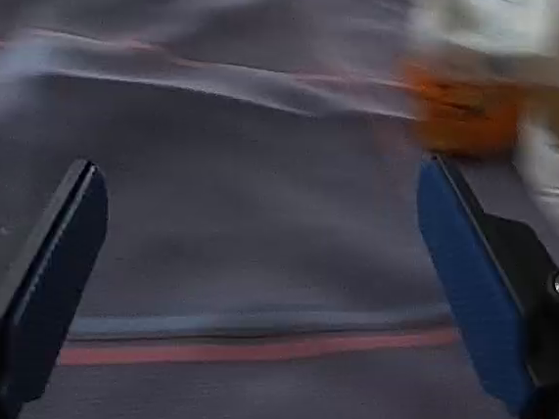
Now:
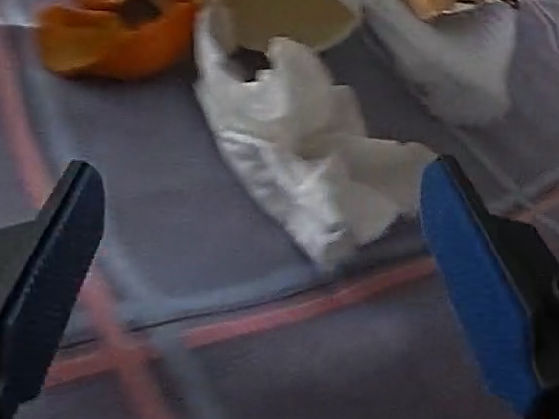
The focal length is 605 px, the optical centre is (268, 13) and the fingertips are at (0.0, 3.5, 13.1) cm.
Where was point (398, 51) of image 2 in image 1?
out of view
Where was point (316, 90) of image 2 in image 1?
out of view
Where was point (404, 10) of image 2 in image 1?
out of view
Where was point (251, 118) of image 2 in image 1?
out of view
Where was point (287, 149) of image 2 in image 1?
out of view
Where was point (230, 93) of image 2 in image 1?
[555, 163]
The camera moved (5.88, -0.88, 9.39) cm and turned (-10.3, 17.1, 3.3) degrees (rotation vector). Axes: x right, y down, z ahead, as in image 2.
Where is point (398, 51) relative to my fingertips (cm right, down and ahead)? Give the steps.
Same point in image 1: out of view, so can't triangulate
Depth by eye ≈ 26.0 cm
Right of the camera = (x - centre x) × depth / focal length = (398 - 268) × 26.0 / 605 = 5.6 cm
Down from the camera = (y - centre y) × depth / focal length = (51 - 13) × 26.0 / 605 = 1.6 cm
From the fingertips = (right, down, depth) - fingertips = (5.6, 1.6, 26.0) - (0.0, 3.5, 13.1) = (5.6, -1.9, 12.9) cm
Between the fingers? no
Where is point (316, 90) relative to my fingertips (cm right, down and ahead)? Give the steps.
Same point in image 1: out of view, so can't triangulate
Depth by eye ≈ 16.4 cm
Right of the camera = (x - centre x) × depth / focal length = (316 - 268) × 16.4 / 605 = 1.3 cm
Down from the camera = (y - centre y) × depth / focal length = (90 - 13) × 16.4 / 605 = 2.1 cm
From the fingertips = (right, down, depth) - fingertips = (1.3, 2.1, 16.4) - (0.0, 3.5, 13.1) = (1.3, -1.4, 3.3) cm
Between the fingers? no
